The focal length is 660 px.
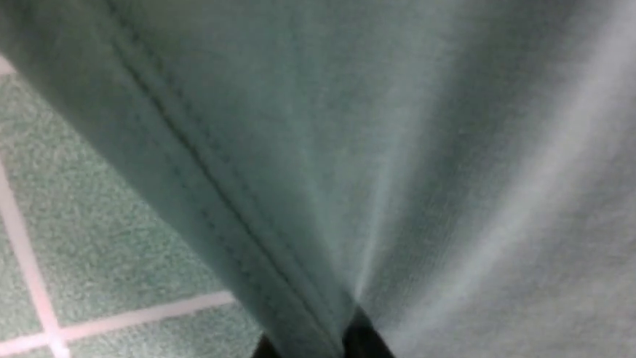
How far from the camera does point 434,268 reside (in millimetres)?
125

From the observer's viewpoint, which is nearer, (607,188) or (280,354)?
(280,354)

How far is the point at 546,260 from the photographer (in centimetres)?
13.0

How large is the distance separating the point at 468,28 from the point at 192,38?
1.82 inches

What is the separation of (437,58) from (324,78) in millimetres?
20

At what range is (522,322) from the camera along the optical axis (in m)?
0.134

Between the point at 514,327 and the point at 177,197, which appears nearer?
the point at 177,197

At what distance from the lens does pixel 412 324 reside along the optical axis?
0.128 meters

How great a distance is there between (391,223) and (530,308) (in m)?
0.036

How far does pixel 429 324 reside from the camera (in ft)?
0.421

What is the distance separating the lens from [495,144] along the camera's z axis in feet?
0.395

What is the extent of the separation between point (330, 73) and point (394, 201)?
26mm

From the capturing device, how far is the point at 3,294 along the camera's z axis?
0.113 meters

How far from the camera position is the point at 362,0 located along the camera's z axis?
0.110m

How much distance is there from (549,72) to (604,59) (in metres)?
0.011

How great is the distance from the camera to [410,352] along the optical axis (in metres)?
0.130

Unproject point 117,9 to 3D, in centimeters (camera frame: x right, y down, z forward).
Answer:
(-3.2, -2.7, 10.5)

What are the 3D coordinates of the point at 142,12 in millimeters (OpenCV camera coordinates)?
(-28, -26, 105)

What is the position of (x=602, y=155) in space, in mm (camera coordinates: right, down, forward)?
(54, -4, 127)

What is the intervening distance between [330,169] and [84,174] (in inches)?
1.64
